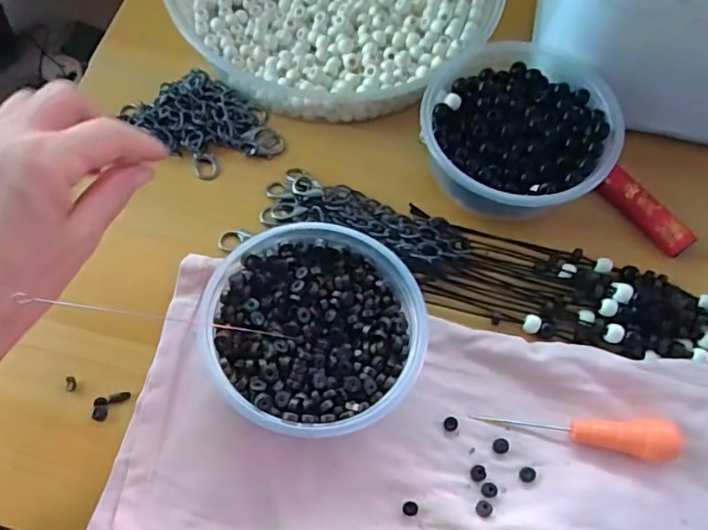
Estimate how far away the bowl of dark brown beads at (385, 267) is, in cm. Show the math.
Edges: (195, 330), (429, 330)
Real span ≈ 12.4 cm
Apparent span = 429 - 195 = 234 px
Focal length ≈ 550 px
Distance from the camera = focal length × real span / apparent span = 550 × 12.4 / 234 = 29.1 cm
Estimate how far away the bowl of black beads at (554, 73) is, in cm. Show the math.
Edges: (420, 128), (624, 128)
Real span ≈ 12.3 cm
Apparent span = 624 - 420 = 204 px
Distance from the camera = focal length × real span / apparent span = 550 × 12.3 / 204 = 33.2 cm
